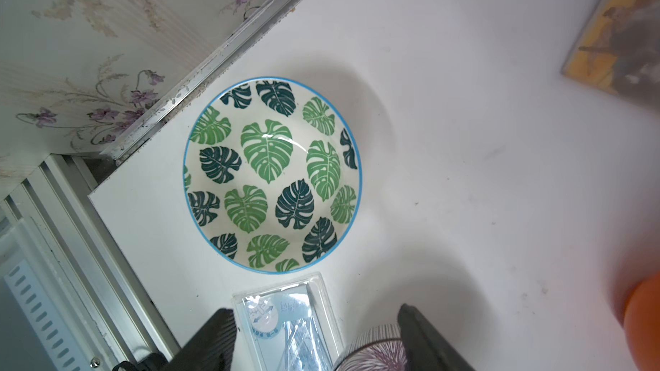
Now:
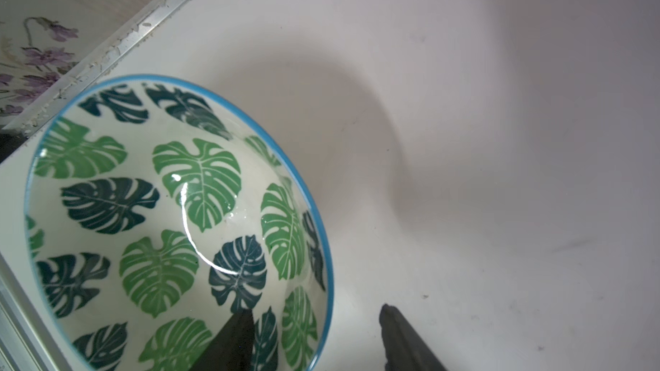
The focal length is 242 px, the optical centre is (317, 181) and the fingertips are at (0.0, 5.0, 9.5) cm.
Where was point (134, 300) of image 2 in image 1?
[235, 223]
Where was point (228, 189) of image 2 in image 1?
[285, 152]
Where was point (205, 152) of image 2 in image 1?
[270, 129]
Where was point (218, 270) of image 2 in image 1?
[281, 207]
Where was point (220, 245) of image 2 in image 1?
[281, 190]
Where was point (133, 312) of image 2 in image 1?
[236, 229]
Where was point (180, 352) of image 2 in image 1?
[269, 247]
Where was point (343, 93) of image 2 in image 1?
[349, 86]
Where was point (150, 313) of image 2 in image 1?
[245, 231]
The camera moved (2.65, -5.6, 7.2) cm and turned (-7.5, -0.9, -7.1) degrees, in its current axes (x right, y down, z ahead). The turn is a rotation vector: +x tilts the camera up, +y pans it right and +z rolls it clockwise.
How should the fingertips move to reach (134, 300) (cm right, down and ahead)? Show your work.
In image 1: (235, 223)
Lens distortion: small
Without the rotation = (235, 223) rotated by (7.5, 0.9, 7.1) degrees = (238, 181)
Disparity in y = 181 − 300 = -119 px
Pixels from centre = 181 − 181 = 0 px
Depth = (focal length × move down − pixels from centre × move ahead) / disparity = (242 × (-5.6) − 0 × 7.2) / (-119) = (-1355.2 − 0) / (-119) = -1355.2 / (-119) = 11.4 cm
Right of the camera ≈ -8.6 cm
Down from the camera ≈ 5.3 cm
From the fingertips = (right, down, depth) − fingertips = (-8.6, 5.3, 11.4) − (0.0, 5.0, 9.5) = (-8.6, 0.3, 1.9) cm
Between the fingers? no
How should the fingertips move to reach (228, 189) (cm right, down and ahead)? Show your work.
In image 1: (285, 152)
Lens distortion: small
Without the rotation = (285, 152) rotated by (7.5, 0.9, 7.1) degrees = (294, 116)
Disparity in y = 116 − 189 = -73 px
Pixels from centre = 116 − 181 = -65 px
Depth = (focal length × move down − pixels from centre × move ahead) / disparity = (242 × (-5.6) − (-65) × 7.2) / (-73) = (-1355.2 − (-468)) / (-73) = -887.2 / (-73) = 12.2 cm
Right of the camera = (x − centre x) × depth / focal length = (228 − 317) × 12.2 / 242 = -4.5 cm
Down from the camera = (y − centre y) × depth / focal length = (189 − 181) × 12.2 / 242 = 0.4 cm
From the fingertips = (right, down, depth) − fingertips = (-4.5, 0.4, 12.2) − (0.0, 5.0, 9.5) = (-4.5, -4.6, 2.7) cm
Between the fingers? no
